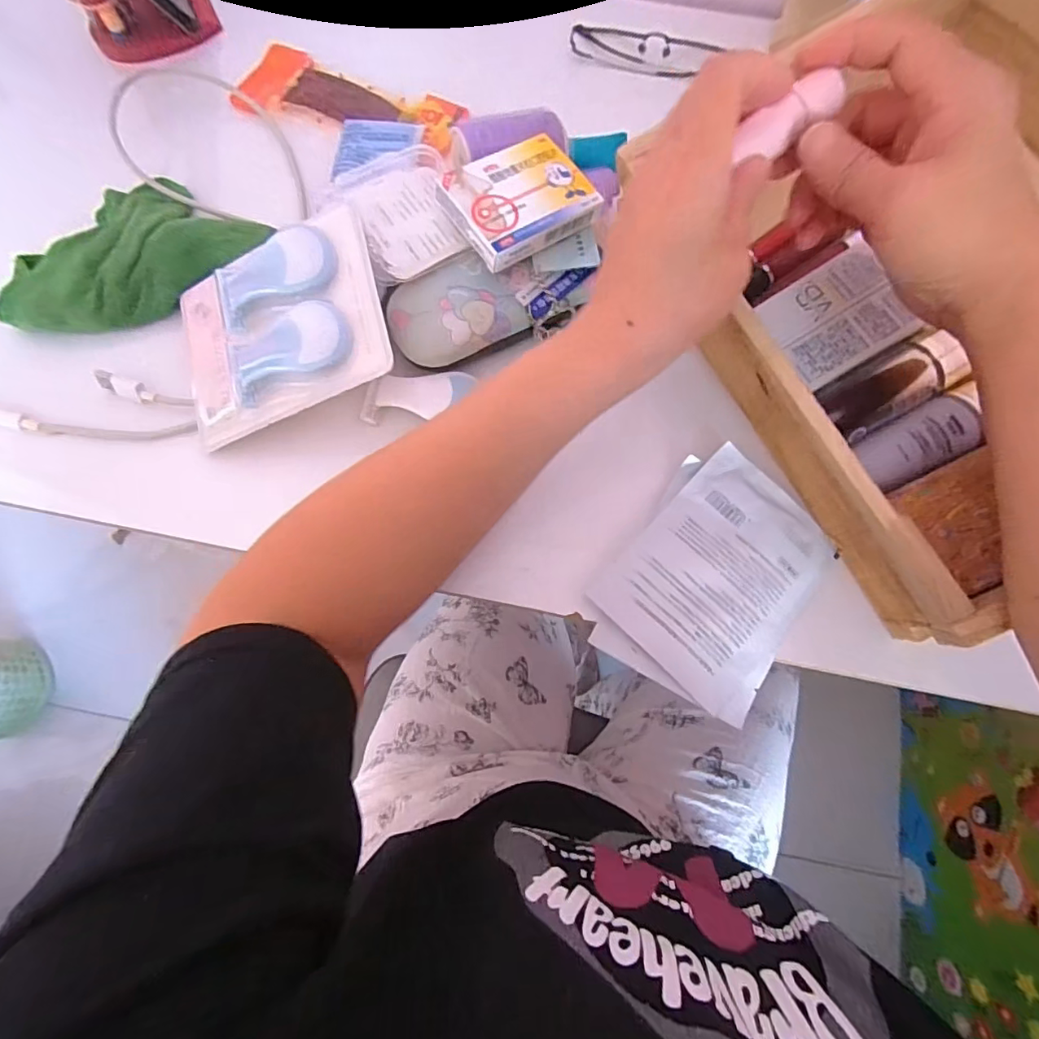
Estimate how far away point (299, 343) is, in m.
0.278
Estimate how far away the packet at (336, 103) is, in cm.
38.8
